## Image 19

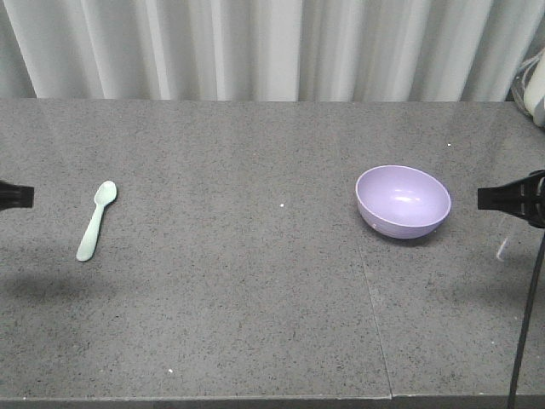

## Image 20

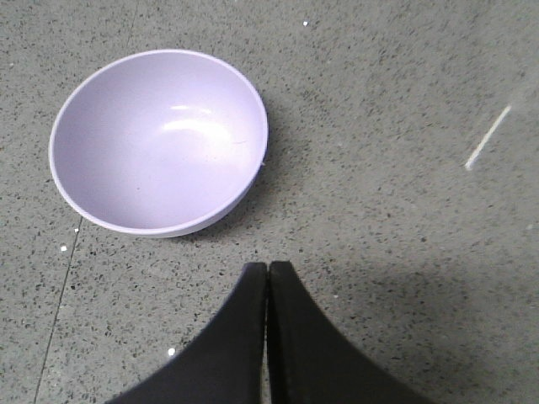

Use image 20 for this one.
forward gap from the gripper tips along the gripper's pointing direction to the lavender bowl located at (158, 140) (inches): 8.0
